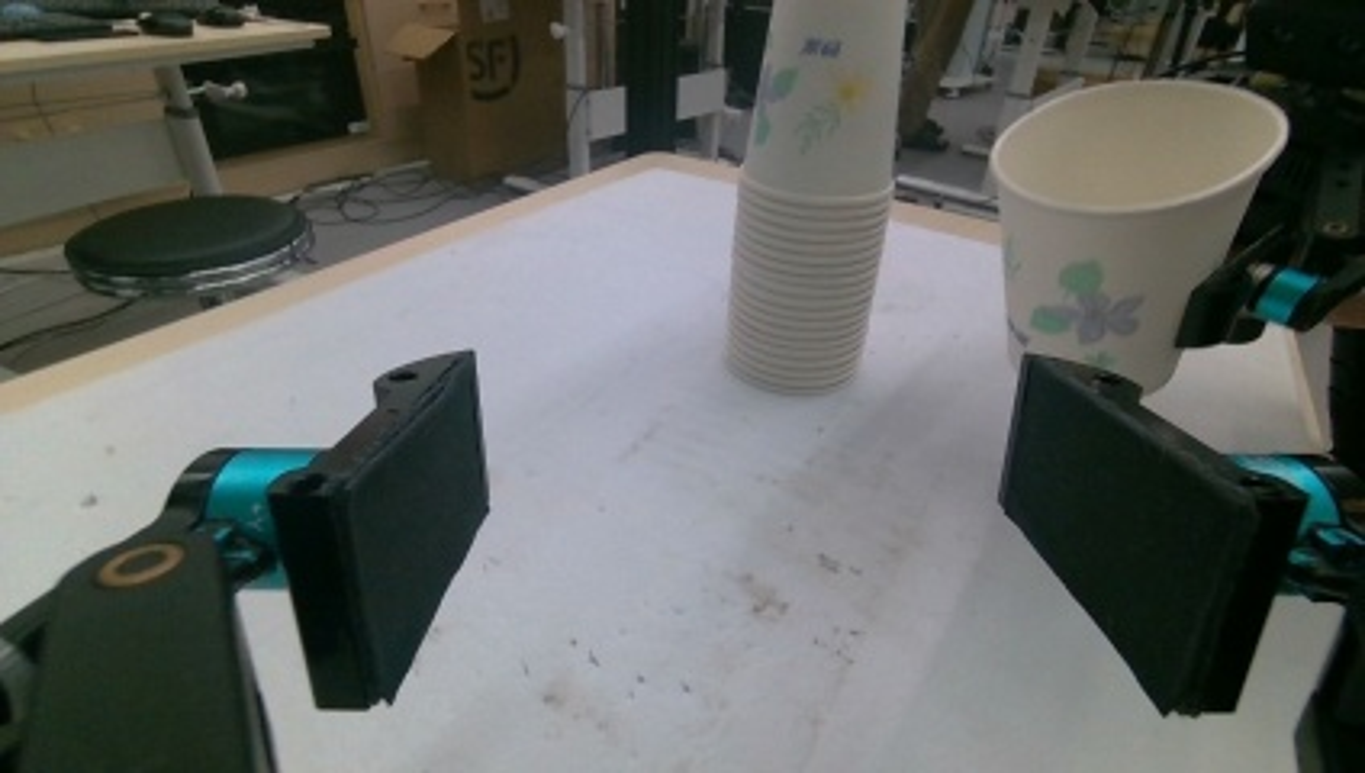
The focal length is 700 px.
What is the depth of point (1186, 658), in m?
0.070
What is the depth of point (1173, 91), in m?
0.206
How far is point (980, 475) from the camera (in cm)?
30.4
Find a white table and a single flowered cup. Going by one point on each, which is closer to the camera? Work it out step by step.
White table: pixel (645, 484), depth ≈ 29.1 cm
Single flowered cup: pixel (1128, 227), depth ≈ 18.5 cm
Depths: 18.5 < 29.1
Closer: single flowered cup
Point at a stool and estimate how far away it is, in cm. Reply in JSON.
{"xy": [185, 243], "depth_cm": 100.9}
